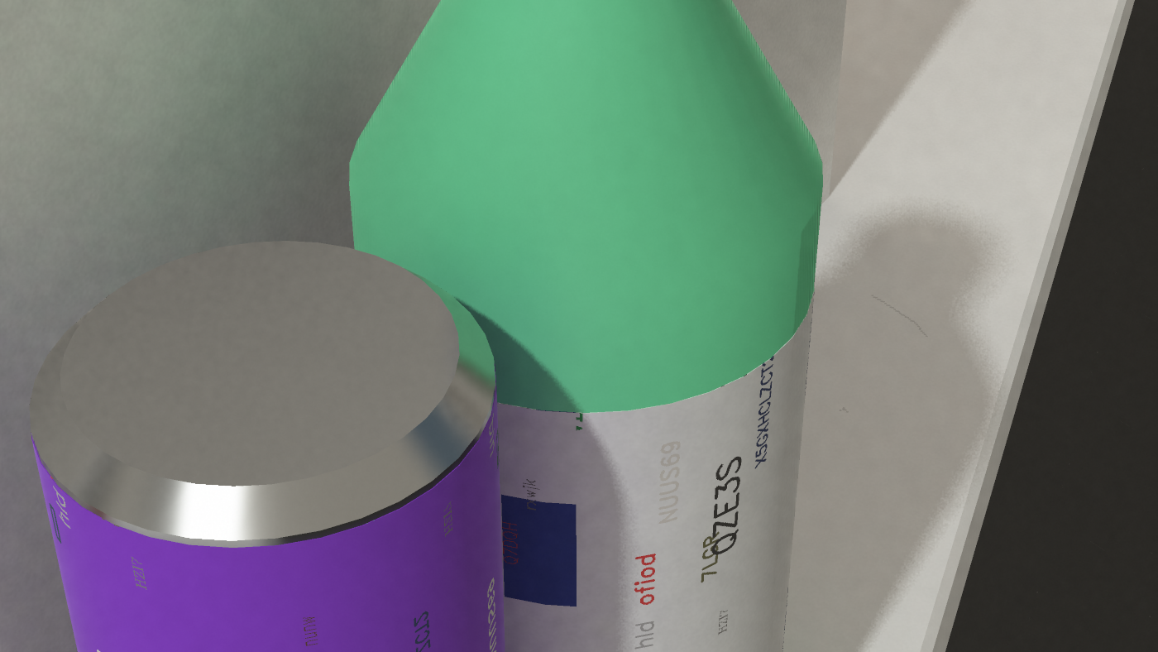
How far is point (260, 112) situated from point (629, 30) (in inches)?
2.75

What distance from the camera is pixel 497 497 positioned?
23.9 centimetres

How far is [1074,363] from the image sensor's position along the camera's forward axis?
5.505 ft

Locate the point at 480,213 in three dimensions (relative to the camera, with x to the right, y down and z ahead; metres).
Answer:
(-0.012, -0.014, 0.255)

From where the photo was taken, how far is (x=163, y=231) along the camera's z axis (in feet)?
0.937

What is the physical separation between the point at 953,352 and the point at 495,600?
0.736 ft

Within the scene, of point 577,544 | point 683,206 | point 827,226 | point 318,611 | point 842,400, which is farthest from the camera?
point 827,226

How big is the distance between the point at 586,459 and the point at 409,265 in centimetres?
3.5

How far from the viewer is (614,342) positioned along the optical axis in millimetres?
257

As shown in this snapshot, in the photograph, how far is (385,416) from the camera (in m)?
0.220

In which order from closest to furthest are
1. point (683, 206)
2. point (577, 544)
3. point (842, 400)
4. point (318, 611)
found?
point (318, 611) → point (683, 206) → point (577, 544) → point (842, 400)

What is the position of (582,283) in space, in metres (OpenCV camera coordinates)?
(0.000, -0.005, 0.253)

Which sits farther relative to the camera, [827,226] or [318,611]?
[827,226]

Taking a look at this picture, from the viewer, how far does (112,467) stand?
21.4 cm

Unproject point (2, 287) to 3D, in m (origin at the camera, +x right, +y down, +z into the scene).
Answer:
(-0.075, -0.005, 0.262)

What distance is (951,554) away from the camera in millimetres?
396

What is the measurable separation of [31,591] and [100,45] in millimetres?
81

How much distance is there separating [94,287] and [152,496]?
2.85 inches

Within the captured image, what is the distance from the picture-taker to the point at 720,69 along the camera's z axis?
25.7 cm

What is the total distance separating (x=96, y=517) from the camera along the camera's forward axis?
21.5cm

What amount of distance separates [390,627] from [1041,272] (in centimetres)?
28.4

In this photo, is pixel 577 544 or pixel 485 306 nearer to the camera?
pixel 485 306

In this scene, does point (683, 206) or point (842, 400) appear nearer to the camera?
point (683, 206)
